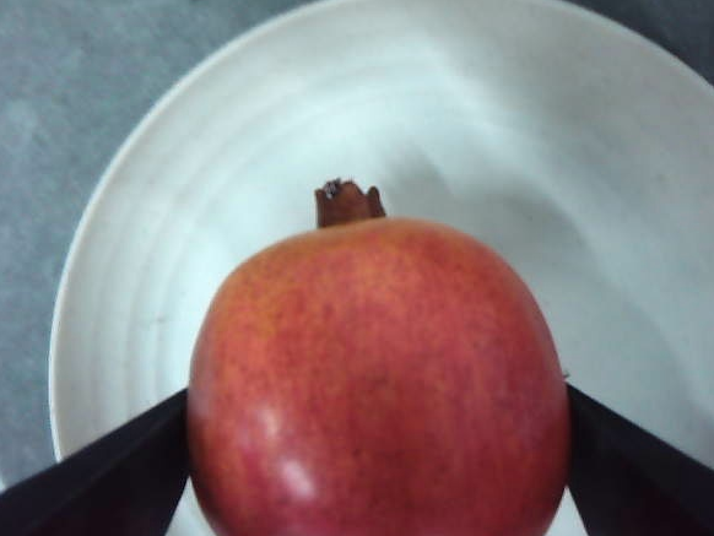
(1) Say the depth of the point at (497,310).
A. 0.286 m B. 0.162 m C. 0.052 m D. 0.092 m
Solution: D.
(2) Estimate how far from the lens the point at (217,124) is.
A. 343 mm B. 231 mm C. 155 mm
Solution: C.
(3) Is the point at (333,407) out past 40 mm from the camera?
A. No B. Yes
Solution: B.
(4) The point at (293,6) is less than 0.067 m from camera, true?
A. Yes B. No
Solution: B.
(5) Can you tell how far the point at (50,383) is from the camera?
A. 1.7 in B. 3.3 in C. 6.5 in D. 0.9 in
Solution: C.
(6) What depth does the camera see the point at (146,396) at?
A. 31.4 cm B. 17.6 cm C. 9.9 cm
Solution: B.
